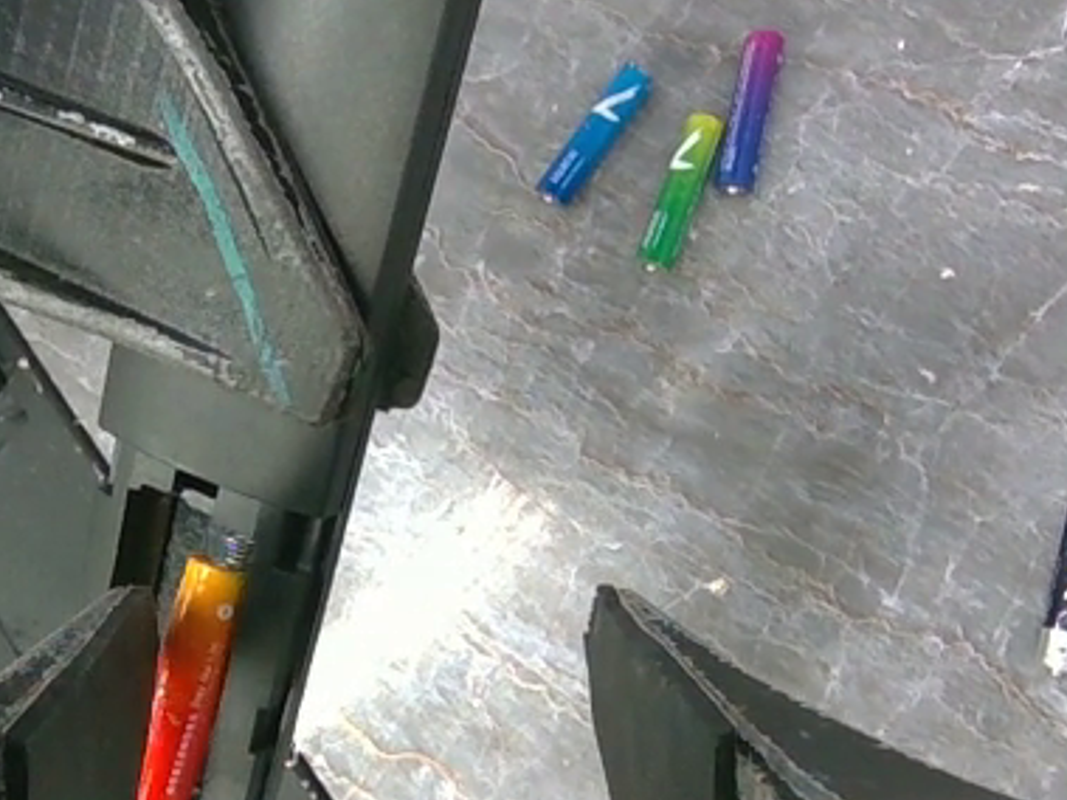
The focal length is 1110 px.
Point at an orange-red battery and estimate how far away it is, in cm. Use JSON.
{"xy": [204, 623], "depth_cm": 15.1}
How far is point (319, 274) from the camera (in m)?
0.13
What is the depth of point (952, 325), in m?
0.27
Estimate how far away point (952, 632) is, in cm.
26.3
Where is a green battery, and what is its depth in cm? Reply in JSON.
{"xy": [691, 159], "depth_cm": 29.3}
